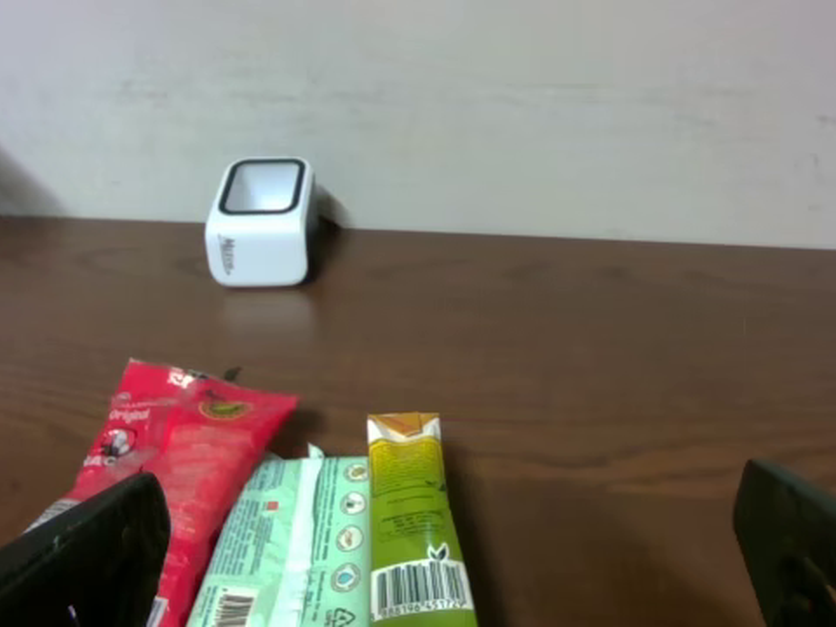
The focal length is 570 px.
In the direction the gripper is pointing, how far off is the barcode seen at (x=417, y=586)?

2.7 in

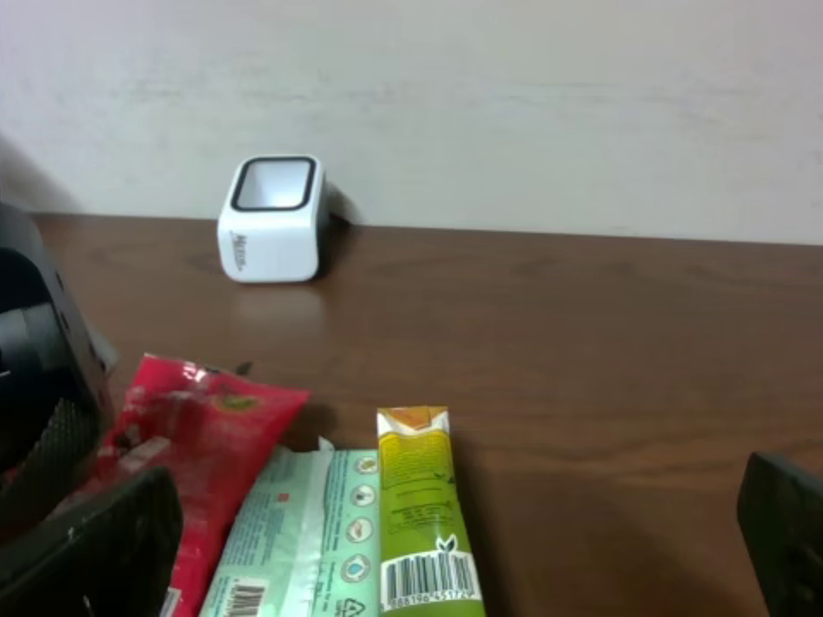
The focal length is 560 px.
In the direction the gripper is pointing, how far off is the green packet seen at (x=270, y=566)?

4.0 in

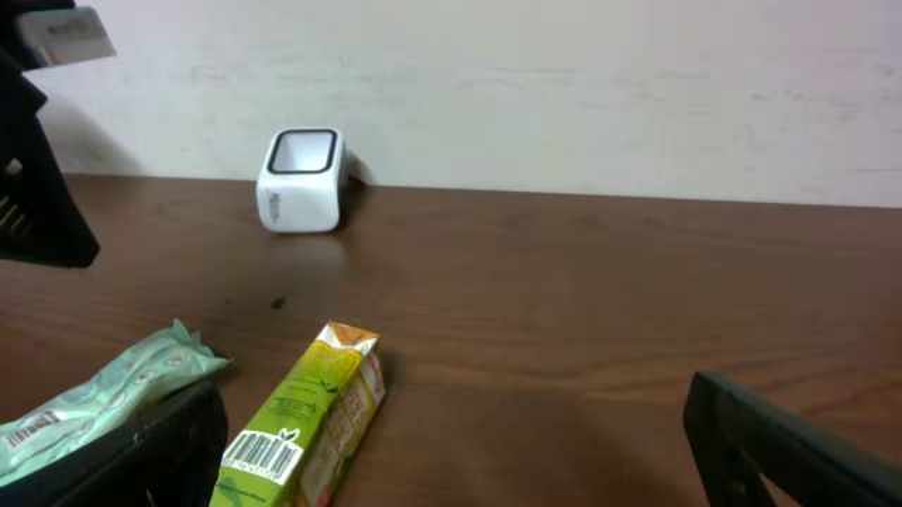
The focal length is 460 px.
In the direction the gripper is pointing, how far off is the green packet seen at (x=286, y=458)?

3.0 in

